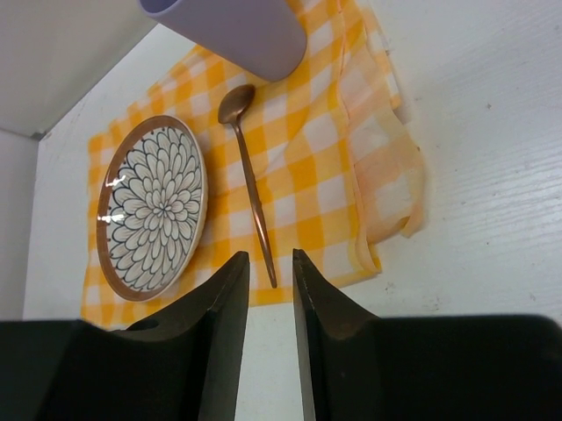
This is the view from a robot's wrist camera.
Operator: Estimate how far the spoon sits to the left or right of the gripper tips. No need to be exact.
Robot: From here, 4 centimetres to the left.
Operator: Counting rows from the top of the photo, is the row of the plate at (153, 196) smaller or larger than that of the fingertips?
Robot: The row number is smaller for the plate at (153, 196).
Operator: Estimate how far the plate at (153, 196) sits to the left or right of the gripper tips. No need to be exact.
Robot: From here, 15 centimetres to the left.
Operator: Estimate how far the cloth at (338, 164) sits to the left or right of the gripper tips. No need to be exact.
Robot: From here, 5 centimetres to the right.
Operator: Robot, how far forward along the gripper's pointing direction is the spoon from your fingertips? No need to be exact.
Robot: Something like 22 centimetres.
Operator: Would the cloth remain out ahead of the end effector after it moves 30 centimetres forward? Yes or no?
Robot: No.
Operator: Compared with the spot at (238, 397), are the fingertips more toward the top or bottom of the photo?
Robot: The fingertips are nearer the top of the photo than the spot at (238, 397).
